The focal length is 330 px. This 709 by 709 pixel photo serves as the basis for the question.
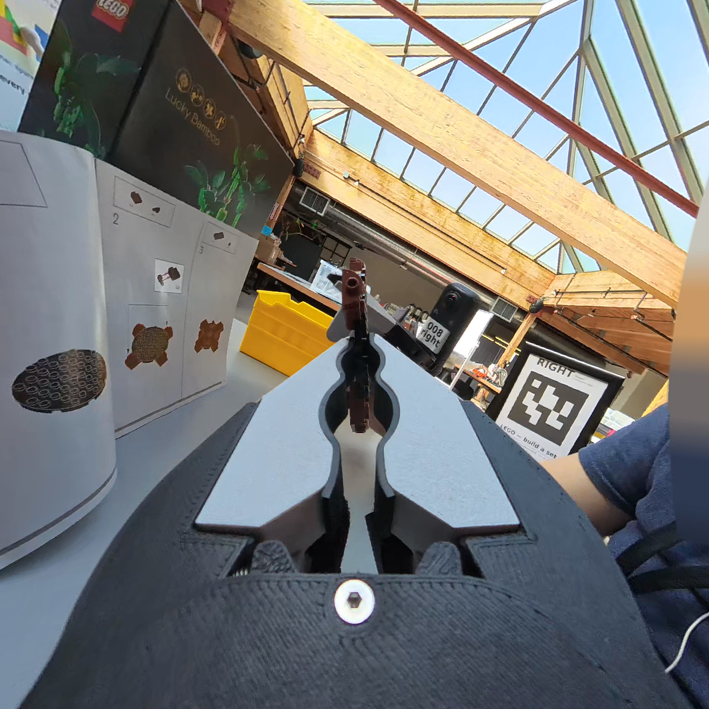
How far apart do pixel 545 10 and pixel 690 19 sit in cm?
164.8

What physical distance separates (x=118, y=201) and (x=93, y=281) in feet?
0.205

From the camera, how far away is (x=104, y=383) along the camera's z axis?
0.186 meters

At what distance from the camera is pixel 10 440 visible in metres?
0.144

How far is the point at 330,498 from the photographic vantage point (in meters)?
0.070

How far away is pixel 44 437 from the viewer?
0.502 feet

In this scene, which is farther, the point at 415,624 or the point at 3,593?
the point at 3,593

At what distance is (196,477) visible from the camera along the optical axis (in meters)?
0.074

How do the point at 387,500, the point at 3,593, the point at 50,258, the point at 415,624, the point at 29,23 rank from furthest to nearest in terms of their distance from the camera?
the point at 29,23 > the point at 50,258 > the point at 3,593 > the point at 387,500 > the point at 415,624

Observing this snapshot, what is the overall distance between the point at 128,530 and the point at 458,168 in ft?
15.319

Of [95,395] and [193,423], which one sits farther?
[193,423]

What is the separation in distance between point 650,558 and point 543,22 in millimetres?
6685

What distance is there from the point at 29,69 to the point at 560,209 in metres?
4.837

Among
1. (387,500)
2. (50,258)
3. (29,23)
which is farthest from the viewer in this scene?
(29,23)

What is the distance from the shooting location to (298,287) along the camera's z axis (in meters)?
1.727

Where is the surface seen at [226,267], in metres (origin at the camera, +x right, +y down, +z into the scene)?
(-0.128, -0.087, 0.349)

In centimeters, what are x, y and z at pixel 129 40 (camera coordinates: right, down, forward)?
(-12.3, -17.3, 19.8)

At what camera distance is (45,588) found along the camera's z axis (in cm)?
14.0

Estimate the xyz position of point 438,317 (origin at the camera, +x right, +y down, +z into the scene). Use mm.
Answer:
(100, -42, 387)

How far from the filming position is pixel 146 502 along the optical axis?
0.069 m

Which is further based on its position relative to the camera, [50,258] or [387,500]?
[50,258]

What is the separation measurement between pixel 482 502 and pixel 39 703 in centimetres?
7.3

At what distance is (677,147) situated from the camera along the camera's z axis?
4357mm
